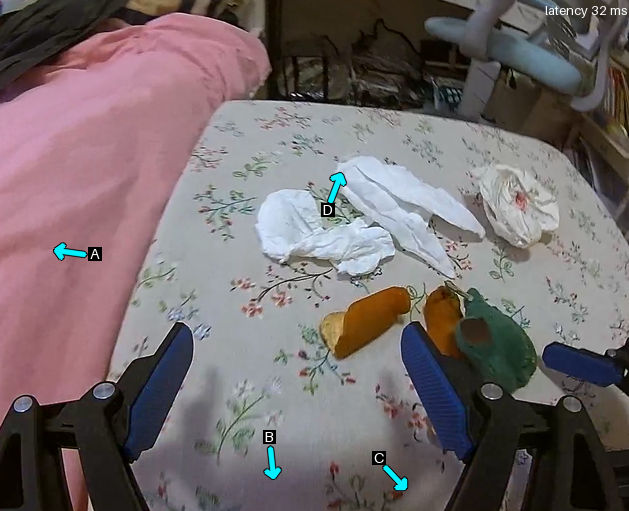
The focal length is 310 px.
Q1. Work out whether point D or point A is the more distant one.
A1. Point D.

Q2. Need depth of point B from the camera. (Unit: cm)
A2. 11.2 cm.

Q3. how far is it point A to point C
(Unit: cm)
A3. Looks like 22.1 cm.

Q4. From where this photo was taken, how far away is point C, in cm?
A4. 11.2 cm.

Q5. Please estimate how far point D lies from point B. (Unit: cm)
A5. It comes to 21.0 cm.

